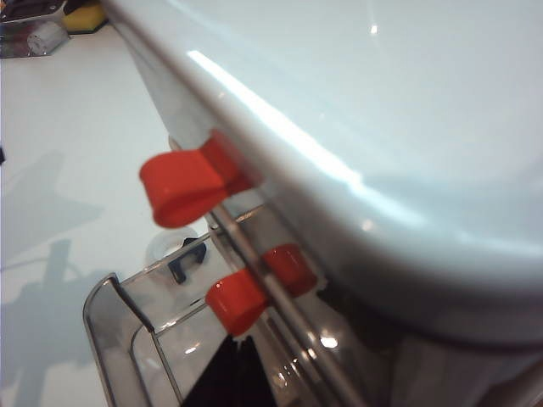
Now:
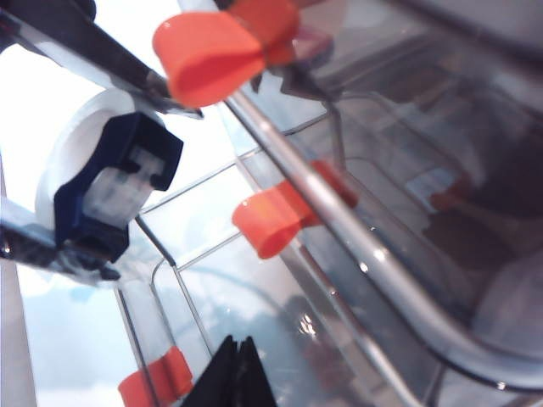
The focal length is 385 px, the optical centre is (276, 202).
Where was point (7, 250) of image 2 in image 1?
moved
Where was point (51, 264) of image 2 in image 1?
moved
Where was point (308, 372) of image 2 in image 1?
out of view
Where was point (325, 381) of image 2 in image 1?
out of view
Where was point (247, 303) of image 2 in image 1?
hidden
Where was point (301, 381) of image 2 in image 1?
out of view
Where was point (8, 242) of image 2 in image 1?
moved
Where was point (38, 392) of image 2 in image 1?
out of view
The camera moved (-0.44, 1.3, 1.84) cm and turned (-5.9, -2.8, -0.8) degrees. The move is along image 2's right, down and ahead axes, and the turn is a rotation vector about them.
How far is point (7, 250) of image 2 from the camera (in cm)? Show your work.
Match in image 1: it moved, so can't triangulate
Depth ≈ 10.0 cm
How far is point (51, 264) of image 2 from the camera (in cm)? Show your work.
Match in image 1: it moved, so can't triangulate
Depth ≈ 10.3 cm
